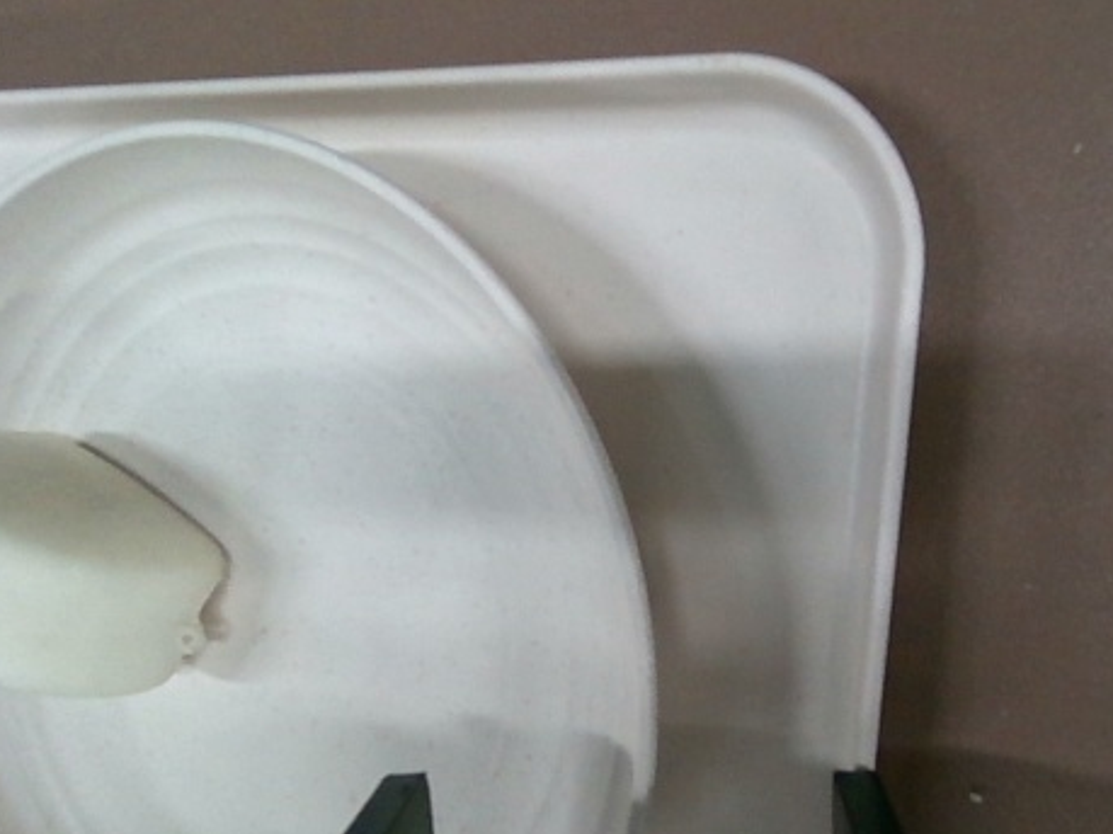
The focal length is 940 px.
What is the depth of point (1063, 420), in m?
0.149
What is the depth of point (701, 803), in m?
0.173
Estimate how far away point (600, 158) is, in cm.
16.9
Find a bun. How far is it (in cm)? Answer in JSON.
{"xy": [56, 561], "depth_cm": 17.6}
